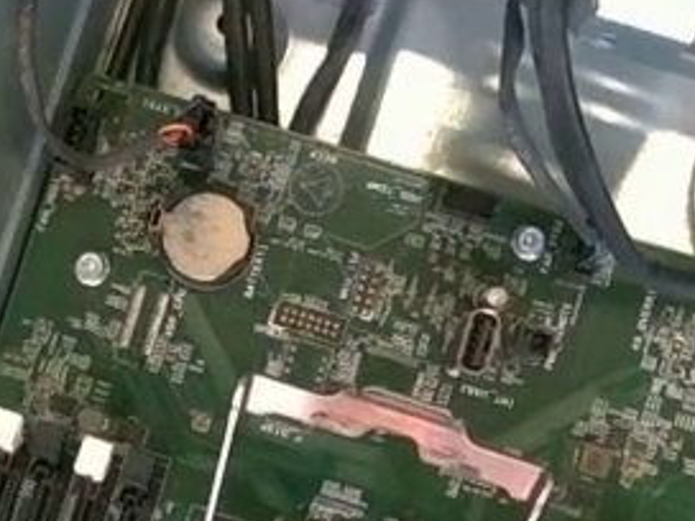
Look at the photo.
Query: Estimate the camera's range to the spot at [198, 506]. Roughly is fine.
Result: 9in
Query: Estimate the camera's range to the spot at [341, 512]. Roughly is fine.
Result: 9in
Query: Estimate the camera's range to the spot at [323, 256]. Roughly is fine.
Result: 9in
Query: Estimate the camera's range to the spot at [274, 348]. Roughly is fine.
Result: 9in
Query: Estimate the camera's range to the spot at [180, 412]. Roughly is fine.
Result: 9in
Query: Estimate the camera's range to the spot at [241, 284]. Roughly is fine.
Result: 9in
